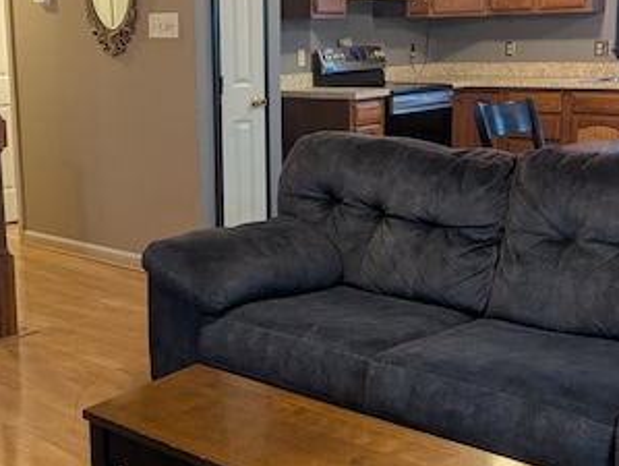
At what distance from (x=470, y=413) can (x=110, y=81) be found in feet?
10.8

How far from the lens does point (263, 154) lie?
5.04m

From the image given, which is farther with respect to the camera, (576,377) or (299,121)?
(299,121)

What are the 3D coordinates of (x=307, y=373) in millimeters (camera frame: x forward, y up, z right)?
(2552, -387, -12)

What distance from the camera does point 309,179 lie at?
3249 millimetres

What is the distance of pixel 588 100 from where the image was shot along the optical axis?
6.42 m

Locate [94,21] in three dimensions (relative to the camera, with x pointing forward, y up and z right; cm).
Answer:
(485, 117, -119)

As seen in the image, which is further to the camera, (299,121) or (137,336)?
(299,121)

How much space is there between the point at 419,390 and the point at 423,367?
59mm

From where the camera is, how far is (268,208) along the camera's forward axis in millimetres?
5130

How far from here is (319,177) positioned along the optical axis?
3.23 meters

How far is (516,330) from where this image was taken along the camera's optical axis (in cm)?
263

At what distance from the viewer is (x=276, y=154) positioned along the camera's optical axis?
5.11m

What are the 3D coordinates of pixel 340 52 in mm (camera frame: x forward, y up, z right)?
(6612, 1318, 219)

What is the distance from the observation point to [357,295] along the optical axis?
2960 mm

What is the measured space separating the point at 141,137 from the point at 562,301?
278 centimetres

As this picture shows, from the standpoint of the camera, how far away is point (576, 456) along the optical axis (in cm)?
211

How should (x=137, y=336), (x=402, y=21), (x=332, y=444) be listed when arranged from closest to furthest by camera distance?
(x=332, y=444) < (x=137, y=336) < (x=402, y=21)

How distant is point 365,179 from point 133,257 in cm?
225

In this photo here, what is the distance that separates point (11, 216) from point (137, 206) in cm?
171

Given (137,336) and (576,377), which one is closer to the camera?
(576,377)

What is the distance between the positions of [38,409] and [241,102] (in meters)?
2.22

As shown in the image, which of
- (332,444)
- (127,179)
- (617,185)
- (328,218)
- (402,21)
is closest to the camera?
(332,444)
